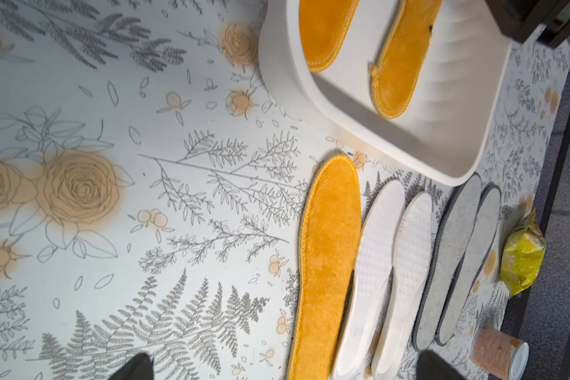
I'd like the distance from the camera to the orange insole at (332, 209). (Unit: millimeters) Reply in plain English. The camera is 264 mm from the orange insole at (332, 209).
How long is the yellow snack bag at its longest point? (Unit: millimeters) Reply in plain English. Best guess, 157 mm.
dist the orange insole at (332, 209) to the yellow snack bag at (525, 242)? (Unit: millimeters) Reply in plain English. Best guess: 427 mm.
